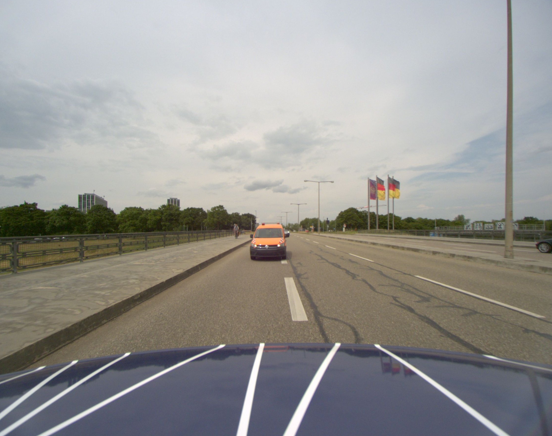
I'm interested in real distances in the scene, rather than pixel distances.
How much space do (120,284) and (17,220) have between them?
104451 mm

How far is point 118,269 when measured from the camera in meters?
7.61

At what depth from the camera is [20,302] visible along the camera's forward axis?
4.12 m

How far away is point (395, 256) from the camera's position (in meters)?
12.4

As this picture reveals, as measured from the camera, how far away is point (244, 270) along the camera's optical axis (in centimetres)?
870

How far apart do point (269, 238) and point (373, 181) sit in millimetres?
78345

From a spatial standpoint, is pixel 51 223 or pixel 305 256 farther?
pixel 51 223

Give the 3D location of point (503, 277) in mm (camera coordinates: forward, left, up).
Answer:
(7144, -6879, -1841)

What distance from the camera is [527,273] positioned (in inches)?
285

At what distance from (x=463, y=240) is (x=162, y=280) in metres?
32.2

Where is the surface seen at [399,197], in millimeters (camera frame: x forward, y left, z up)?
(79892, -41798, 6653)

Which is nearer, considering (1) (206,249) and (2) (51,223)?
(1) (206,249)

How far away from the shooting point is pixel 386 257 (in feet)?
39.7

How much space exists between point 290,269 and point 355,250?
26.5 ft

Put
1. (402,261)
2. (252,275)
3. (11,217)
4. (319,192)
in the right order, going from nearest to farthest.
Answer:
1. (252,275)
2. (402,261)
3. (319,192)
4. (11,217)

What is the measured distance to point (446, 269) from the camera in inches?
340

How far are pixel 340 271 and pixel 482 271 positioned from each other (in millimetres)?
4725

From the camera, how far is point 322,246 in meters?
19.6

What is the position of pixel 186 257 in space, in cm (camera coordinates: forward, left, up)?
(1085, 452, -200)

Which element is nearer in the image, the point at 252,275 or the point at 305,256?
the point at 252,275

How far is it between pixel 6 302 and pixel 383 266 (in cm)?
1133

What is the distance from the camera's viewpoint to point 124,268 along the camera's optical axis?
7775 mm

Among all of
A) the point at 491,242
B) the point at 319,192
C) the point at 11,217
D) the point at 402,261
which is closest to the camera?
the point at 402,261
